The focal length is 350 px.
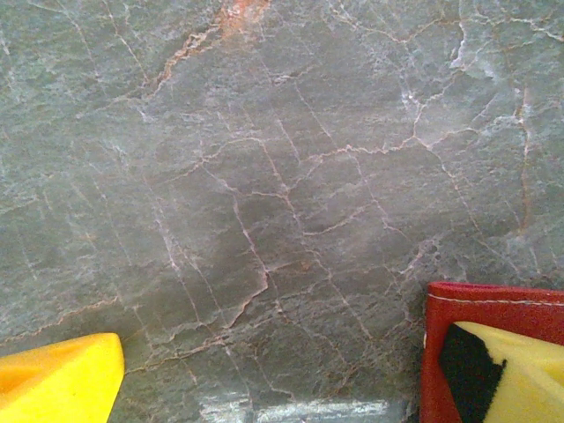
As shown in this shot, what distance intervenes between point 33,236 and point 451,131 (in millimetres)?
120

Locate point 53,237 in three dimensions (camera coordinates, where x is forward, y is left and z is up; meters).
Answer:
(0.094, 0.061, -0.007)

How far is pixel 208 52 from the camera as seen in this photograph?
3.69 inches

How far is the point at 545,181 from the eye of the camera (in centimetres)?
10.1

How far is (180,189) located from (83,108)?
3.3 cm

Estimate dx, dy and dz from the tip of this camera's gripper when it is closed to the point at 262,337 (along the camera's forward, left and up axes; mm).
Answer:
(5, 6, -1)

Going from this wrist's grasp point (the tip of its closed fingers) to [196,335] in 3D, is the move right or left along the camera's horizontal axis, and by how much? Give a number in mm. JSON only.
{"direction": "left", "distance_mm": 24}

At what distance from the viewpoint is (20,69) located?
9.1 centimetres

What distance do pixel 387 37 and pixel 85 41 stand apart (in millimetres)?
82

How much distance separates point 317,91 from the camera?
0.315 ft

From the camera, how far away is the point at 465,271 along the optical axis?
0.332 feet

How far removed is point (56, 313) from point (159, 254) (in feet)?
0.106

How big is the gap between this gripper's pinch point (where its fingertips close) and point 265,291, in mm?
14

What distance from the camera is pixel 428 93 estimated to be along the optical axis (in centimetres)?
9.8

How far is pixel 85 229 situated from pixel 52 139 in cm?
2.6

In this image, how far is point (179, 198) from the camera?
0.095 m

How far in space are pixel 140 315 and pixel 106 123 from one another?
0.175 ft

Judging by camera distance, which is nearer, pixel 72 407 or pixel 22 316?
pixel 72 407

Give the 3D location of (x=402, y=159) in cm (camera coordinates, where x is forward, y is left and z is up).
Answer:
(9.8, -3.5, 1.5)

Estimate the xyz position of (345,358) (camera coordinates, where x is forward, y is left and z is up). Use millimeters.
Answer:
(100, -20, -42)

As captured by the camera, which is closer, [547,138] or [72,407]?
[72,407]

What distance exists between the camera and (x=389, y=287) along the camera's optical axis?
100 mm

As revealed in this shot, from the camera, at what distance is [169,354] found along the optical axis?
3.82 inches

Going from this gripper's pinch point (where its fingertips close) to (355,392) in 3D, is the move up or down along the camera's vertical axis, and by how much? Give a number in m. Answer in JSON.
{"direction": "down", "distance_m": 0.018}

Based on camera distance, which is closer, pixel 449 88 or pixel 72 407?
pixel 72 407
